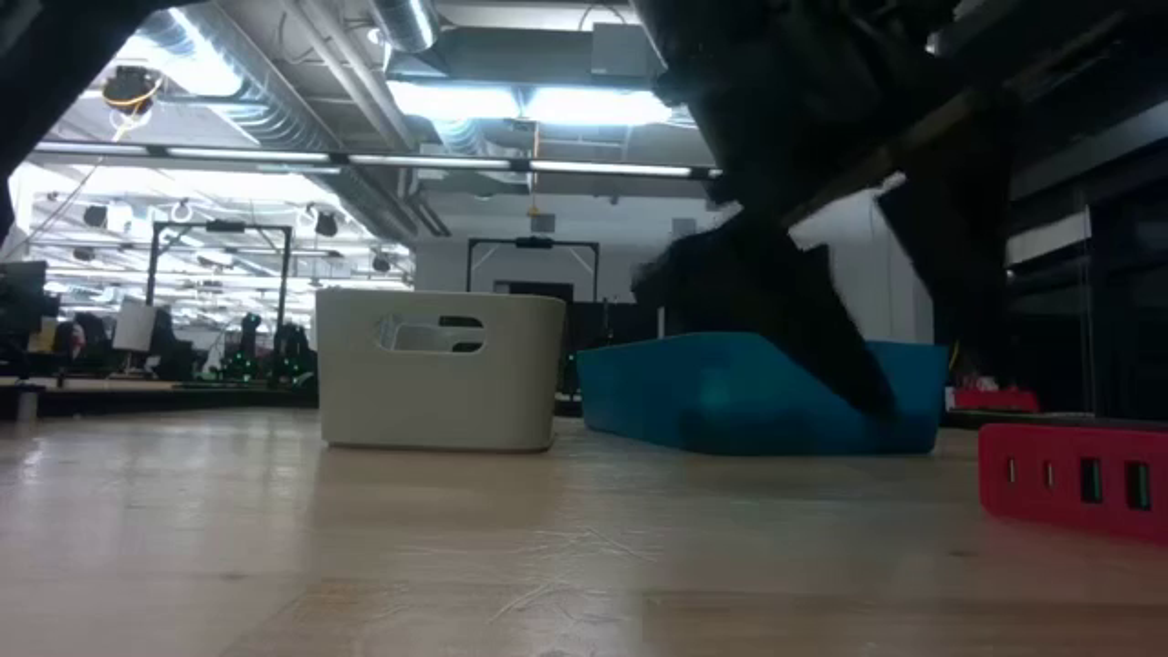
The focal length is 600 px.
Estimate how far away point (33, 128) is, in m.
0.358
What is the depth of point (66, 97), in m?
0.356
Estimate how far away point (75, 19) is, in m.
0.327
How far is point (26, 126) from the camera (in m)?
0.355
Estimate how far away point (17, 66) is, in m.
0.329
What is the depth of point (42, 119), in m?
0.357
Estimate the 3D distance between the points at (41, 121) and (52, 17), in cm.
6.9
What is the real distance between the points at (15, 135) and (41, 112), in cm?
2.2
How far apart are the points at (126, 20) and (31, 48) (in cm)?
4.9
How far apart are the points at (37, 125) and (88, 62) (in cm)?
5.2
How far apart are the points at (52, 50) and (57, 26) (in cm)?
1.5
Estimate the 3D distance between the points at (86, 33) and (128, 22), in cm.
2.2
